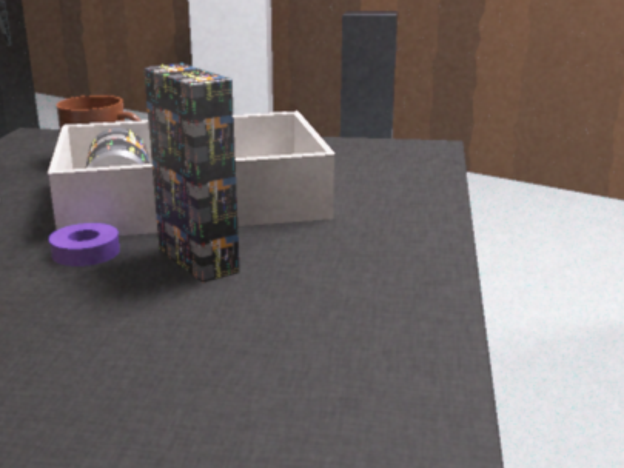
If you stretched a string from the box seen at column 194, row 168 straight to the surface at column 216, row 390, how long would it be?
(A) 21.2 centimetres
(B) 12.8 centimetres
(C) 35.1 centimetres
(A)
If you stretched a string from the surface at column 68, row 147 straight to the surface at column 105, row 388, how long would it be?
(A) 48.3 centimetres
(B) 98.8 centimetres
(A)
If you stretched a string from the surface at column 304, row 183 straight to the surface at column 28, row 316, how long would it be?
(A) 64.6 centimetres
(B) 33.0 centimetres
(B)
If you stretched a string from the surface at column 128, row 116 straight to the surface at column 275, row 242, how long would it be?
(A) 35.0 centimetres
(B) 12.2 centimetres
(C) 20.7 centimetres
(A)
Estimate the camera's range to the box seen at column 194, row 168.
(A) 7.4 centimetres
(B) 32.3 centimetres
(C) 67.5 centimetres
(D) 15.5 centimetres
(C)
